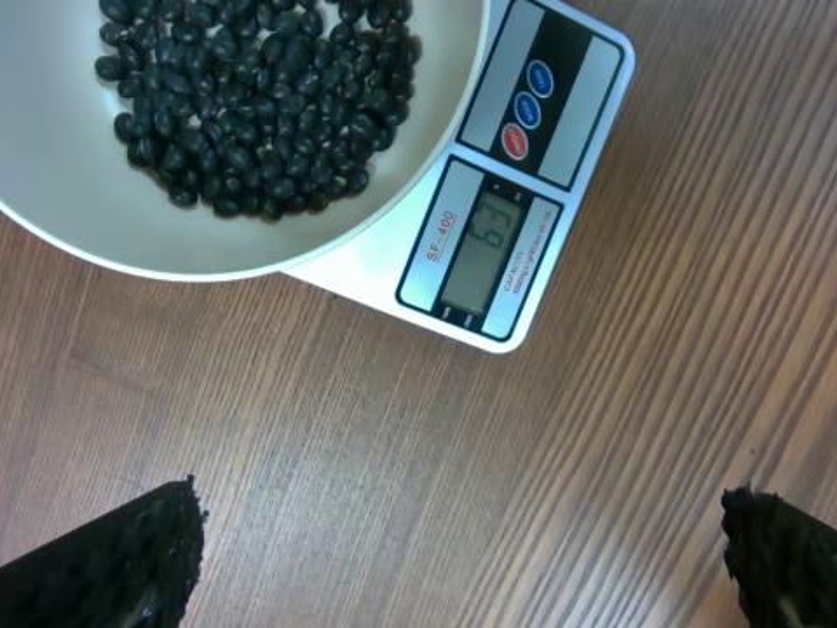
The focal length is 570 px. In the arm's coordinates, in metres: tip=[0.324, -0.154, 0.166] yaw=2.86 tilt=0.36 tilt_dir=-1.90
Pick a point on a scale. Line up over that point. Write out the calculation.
Scale: pixel (450, 264)
Where the gripper would land: (469, 351)
Offset right in the image ~ -0.009 m
Offset up in the image ~ 0.042 m
Image right, in the arm's axes = (cos(yaw), sin(yaw)) = (cos(2.86), sin(2.86)) = (-0.961, 0.278)
Image up, in the arm's axes = (-sin(yaw), cos(yaw)) = (-0.278, -0.961)
Move = offset right * image right + offset up * image up = -0.009 * (-0.961, 0.278) + 0.042 * (-0.278, -0.961) = (-0.003, -0.043) m
Goal = tip + move = (0.324, -0.154) + (-0.003, -0.043) = (0.321, -0.197) m
Distance to move = sqrt((-0.003)**2 + (-0.043)**2) = 0.043 m
Lined up already (within 0.02 m)? 0.043 >= 0.02, so no
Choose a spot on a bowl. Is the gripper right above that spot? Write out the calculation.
Bowl: pixel (20, 107)
Where the gripper would land: (469, 351)
Offset right in the image ~ -0.149 m
Offset up in the image ~ 0.092 m
Image right, in the arm's axes = (cos(yaw), sin(yaw)) = (cos(2.86), sin(2.86)) = (-0.961, 0.278)
Image up, in the arm's axes = (-sin(yaw), cos(yaw)) = (-0.278, -0.961)
Move = offset right * image right + offset up * image up = -0.149 * (-0.961, 0.278) + 0.092 * (-0.278, -0.961) = (0.118, -0.130) m
Goal = tip + move = (0.324, -0.154) + (0.118, -0.130) = (0.442, -0.284) m
Distance to move = sqrt(0.118**2 + (-0.130)**2) = 0.176 m
Lined up (within 0.02 m)? 0.176 >= 0.02, so no
